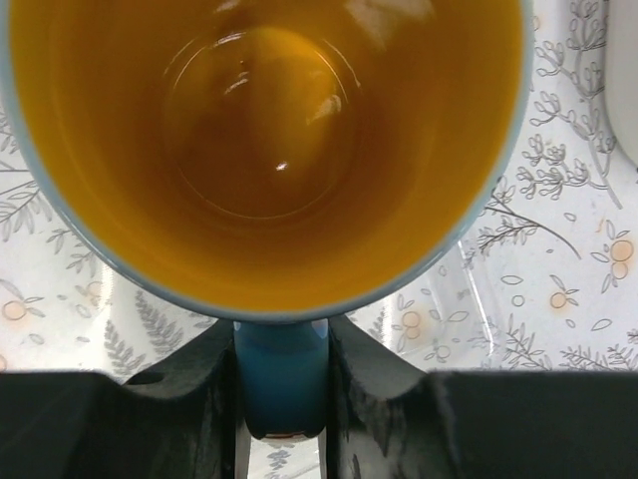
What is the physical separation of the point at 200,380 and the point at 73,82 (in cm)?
5.7

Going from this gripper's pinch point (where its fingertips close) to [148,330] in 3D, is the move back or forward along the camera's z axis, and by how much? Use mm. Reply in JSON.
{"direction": "forward", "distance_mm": 31}

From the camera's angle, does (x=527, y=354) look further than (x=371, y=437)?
Yes

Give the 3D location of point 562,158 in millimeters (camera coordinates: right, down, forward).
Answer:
(118, -39, 217)

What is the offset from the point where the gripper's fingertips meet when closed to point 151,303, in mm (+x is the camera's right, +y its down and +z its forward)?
(-60, 7, 30)

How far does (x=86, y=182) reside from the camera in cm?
6.9

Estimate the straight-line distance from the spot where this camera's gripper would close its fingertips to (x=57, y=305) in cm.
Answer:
9.9

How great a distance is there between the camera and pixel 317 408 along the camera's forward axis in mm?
97

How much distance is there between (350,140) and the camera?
144 millimetres

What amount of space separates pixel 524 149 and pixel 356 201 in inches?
5.07

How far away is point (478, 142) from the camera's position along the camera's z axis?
0.271 feet

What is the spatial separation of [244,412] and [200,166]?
80mm

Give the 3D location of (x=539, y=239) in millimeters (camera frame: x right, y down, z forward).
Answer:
(107, 0, 218)

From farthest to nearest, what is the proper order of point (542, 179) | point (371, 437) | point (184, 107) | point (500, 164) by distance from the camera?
point (542, 179) → point (184, 107) → point (500, 164) → point (371, 437)

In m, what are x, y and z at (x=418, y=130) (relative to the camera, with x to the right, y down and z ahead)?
(0.023, -0.026, 0.105)

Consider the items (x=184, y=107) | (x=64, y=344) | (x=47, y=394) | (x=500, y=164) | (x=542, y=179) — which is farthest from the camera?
(x=542, y=179)

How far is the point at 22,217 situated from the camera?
0.164m

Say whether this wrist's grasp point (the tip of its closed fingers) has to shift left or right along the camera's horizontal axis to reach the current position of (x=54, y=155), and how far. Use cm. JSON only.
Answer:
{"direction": "left", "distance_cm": 2.9}

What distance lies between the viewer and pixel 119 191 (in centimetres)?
7.8

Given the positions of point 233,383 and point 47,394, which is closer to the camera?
point 47,394

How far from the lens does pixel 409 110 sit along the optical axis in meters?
0.110

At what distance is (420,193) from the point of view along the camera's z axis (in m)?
0.093

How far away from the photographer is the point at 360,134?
5.46 inches

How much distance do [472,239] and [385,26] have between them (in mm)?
126

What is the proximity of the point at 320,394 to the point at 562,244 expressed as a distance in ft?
0.577

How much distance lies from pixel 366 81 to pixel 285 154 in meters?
0.035
